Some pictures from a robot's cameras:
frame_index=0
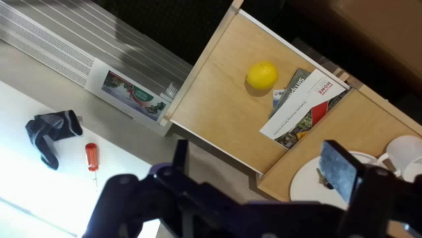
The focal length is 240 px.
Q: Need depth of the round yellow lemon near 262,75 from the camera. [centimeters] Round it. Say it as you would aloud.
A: Fifty-seven centimetres
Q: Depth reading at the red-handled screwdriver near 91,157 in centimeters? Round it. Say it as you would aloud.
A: Sixty-six centimetres
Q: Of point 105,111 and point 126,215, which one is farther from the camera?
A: Point 105,111
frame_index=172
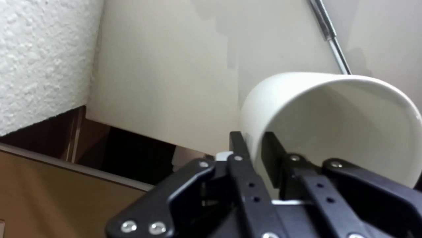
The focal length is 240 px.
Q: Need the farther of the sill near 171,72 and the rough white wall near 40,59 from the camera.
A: The sill
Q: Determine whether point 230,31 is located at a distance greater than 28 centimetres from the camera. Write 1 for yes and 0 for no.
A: 0
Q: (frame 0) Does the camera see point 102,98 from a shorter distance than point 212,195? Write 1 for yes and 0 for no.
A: 0
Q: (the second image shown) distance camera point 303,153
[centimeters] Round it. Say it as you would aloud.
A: Twenty-three centimetres
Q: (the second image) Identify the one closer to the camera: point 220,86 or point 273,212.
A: Point 273,212
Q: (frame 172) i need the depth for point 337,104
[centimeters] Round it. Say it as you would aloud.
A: Twenty centimetres
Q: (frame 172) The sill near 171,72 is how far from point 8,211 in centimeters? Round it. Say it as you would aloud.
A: Thirty-three centimetres
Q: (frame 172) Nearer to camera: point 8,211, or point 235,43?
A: Point 235,43
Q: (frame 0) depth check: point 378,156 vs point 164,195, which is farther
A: Point 378,156
